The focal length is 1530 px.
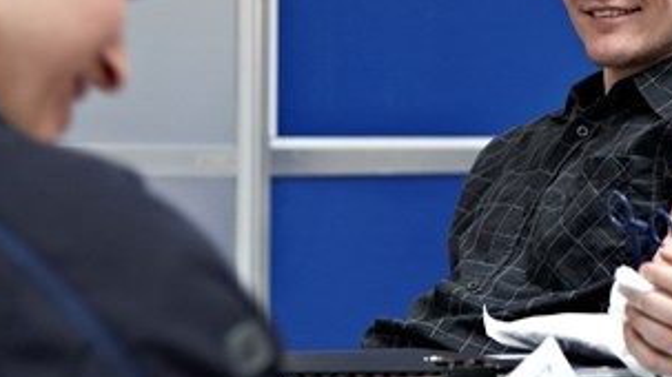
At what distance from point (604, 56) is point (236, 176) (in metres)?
1.63

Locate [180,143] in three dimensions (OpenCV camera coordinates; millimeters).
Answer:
(-341, -100, 3394)

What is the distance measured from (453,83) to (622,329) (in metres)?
2.36

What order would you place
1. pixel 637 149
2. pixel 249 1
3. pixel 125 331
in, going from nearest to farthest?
pixel 125 331
pixel 637 149
pixel 249 1

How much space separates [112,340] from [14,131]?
5.4 inches

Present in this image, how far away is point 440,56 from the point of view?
3.68m

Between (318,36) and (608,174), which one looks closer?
(608,174)

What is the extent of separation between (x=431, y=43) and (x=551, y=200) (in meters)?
1.80

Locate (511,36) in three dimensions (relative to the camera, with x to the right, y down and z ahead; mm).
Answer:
(436, -378, 3783)

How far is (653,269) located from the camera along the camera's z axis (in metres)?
1.23

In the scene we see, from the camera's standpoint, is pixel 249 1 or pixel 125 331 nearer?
pixel 125 331

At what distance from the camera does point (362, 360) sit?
1.57 m

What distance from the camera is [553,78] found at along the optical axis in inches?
152

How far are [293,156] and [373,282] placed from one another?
36 centimetres

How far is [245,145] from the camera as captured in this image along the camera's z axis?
135 inches

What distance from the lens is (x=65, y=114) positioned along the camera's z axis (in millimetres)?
820

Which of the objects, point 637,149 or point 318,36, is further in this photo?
point 318,36

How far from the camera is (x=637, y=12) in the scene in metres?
1.90

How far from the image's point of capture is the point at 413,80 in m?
3.65

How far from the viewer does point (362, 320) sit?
3561 millimetres

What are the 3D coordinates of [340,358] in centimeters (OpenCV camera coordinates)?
(0, 18, 159)

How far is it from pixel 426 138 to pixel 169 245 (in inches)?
119

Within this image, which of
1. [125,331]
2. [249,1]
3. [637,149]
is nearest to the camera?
[125,331]
